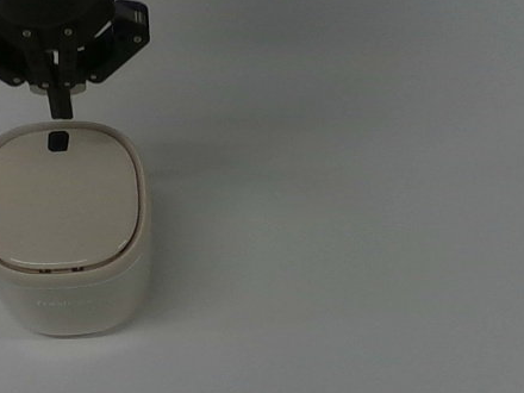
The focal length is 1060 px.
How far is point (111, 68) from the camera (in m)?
0.69
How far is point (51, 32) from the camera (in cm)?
65.6
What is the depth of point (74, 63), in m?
0.68
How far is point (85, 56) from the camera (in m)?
0.70
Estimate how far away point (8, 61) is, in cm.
69.6
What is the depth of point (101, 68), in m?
0.69
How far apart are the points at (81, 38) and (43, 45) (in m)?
0.03
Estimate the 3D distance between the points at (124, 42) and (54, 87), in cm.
6.9
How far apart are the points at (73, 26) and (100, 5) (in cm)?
2.2
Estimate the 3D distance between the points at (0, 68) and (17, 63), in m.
0.01
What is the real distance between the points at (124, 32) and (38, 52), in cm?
5.5
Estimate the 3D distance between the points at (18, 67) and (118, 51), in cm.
6.9
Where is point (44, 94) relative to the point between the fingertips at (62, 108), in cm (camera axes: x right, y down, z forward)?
-0.8, -0.7, -2.7
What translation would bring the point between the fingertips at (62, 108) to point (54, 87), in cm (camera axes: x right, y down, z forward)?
-0.1, -1.0, -3.4
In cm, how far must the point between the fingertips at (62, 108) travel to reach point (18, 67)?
6.0
